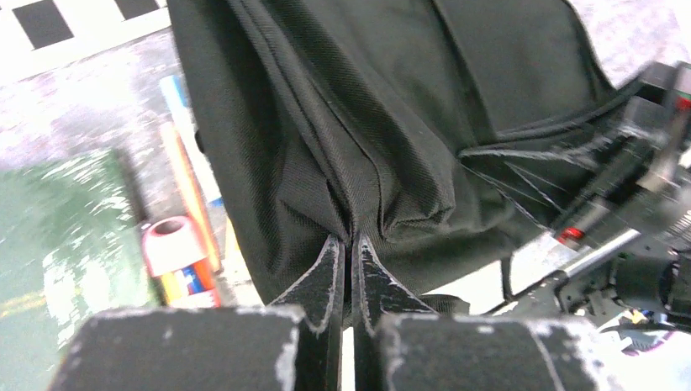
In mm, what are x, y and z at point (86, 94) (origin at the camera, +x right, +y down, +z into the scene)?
(-223, -87, 316)

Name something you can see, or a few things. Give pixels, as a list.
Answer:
- bag (388, 103)

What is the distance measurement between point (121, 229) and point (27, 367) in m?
0.116

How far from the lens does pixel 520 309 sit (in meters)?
0.412

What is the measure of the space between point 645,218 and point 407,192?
0.424 ft

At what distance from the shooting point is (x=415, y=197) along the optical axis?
0.166 meters

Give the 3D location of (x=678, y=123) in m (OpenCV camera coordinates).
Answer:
(0.153, -0.033, 0.161)

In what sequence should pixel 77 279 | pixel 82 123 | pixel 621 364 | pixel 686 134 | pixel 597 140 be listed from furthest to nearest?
1. pixel 621 364
2. pixel 82 123
3. pixel 77 279
4. pixel 597 140
5. pixel 686 134

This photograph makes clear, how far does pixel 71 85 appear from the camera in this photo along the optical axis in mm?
314

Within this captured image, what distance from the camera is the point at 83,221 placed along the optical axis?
28.4 centimetres

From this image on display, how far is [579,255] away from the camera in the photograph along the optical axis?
0.437 meters

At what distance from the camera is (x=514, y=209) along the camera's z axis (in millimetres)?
294

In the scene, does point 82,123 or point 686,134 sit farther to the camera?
point 82,123

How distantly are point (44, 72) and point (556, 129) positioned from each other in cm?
39.7

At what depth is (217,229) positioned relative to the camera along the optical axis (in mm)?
337

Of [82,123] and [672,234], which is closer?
[672,234]

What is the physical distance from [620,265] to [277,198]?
459mm

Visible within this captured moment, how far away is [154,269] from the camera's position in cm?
29.2
